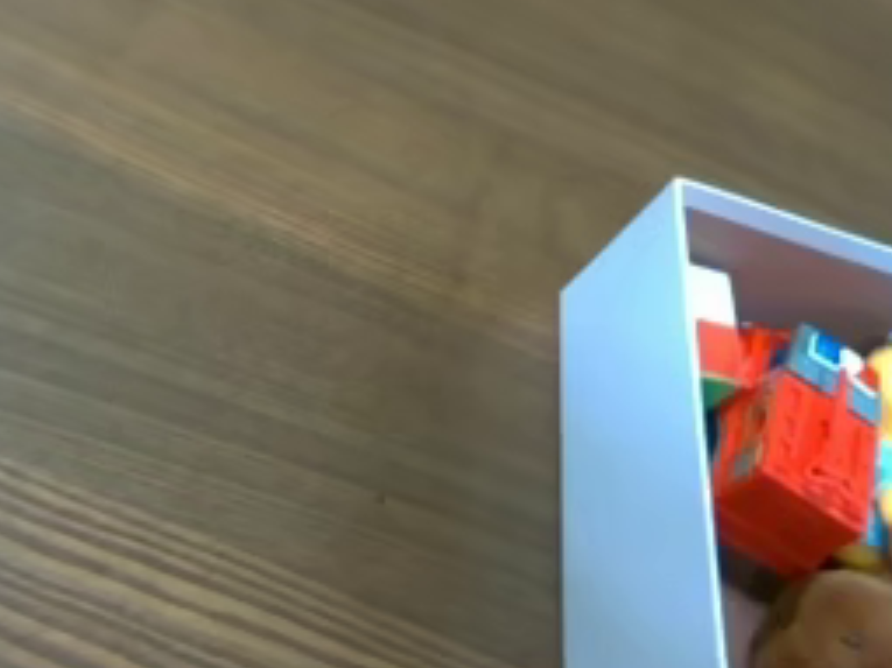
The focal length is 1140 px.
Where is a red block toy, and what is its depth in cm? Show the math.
Position in the image: (795, 463)
Endpoints: (779, 570), (813, 335)
Span in the image = sqrt((813 - 779)^2 + (570 - 335)^2) = 237 px
Real span ≈ 8.5 cm
Distance = focal length * real span / span in the image = 1140 * 8.5 / 237 = 40.9 cm
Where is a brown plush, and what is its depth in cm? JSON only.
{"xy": [865, 652], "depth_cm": 36.9}
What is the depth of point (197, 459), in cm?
37.7
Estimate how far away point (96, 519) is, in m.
0.353
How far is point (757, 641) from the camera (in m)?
0.406
